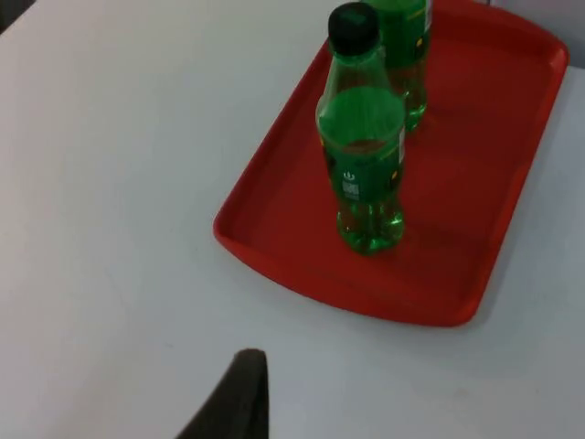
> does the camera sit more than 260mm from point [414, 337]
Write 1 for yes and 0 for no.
1
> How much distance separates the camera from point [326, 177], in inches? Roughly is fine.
Approximately 22in
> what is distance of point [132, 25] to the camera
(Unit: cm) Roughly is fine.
Approximately 77cm
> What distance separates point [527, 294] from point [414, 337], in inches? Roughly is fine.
Approximately 4in
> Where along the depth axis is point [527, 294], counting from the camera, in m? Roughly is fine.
Approximately 0.47m
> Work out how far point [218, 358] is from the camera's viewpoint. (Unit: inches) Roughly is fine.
Approximately 19in
